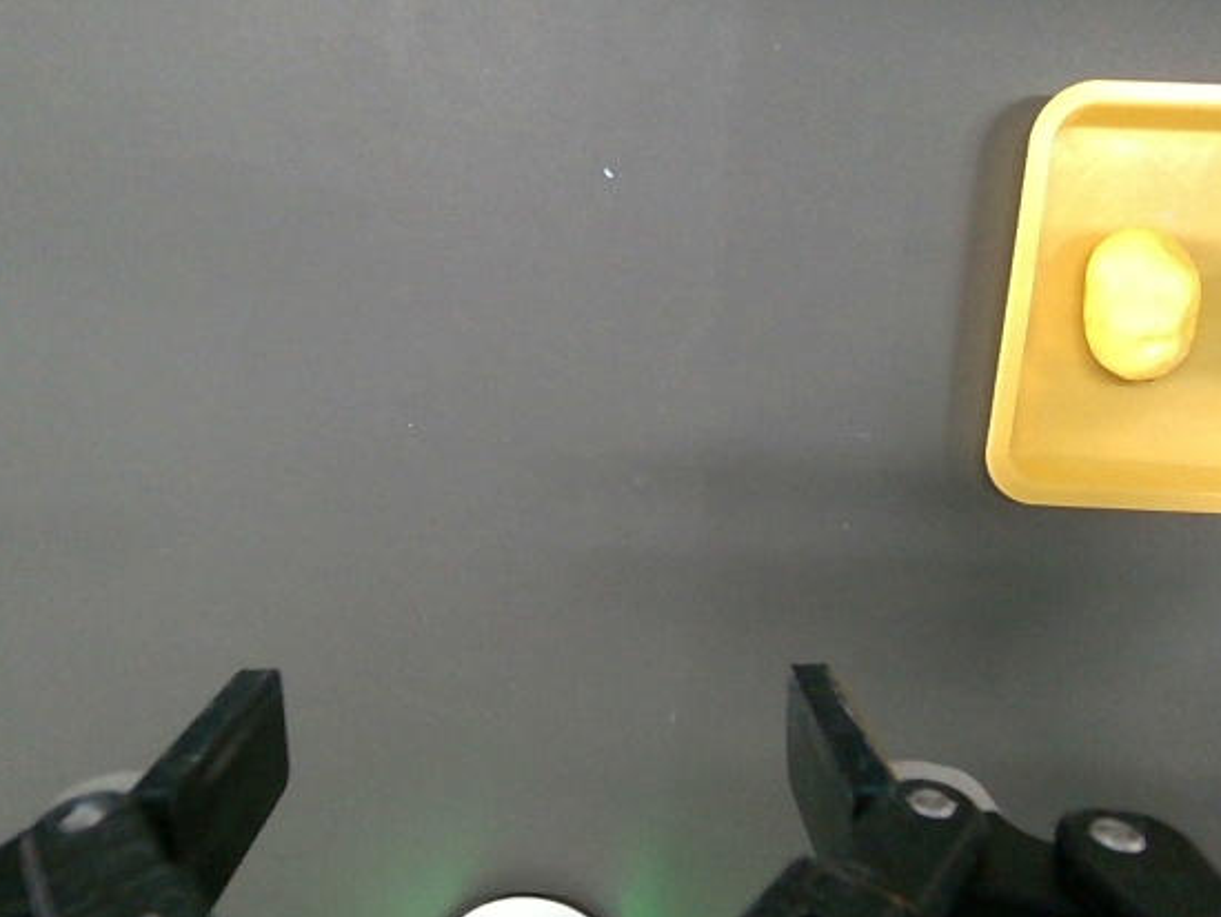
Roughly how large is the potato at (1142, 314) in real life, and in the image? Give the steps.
True size ≈ 8.9 cm
Edge pixels: (1142, 229), (1142, 378)
Size in pixels = 378 - 229 = 149 px
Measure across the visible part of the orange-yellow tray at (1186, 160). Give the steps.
True size ≈ 26.4 cm
Edge pixels: (1140, 507), (1155, 86)
Size in pixels = sqrt((1155 - 1140)^2 + (507 - 86)^2) = 421 px
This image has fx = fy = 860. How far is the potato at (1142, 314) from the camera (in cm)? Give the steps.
Depth = focal length * true size / size in pixels = 860 * 8.9 / 149 = 51.4 cm
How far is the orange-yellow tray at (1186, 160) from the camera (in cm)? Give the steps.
Depth = focal length * true size / size in pixels = 860 * 26.4 / 421 = 53.9 cm
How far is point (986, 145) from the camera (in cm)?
54.1
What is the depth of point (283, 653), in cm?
63.6
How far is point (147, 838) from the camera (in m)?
0.101
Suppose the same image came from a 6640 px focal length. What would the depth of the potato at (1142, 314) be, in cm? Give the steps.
Depth = focal length * true size / size in pixels = 6640 * 8.9 / 149 = 396.6 cm
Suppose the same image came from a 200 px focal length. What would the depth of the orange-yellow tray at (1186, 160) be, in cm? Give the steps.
Depth = focal length * true size / size in pixels = 200 * 26.4 / 421 = 12.5 cm
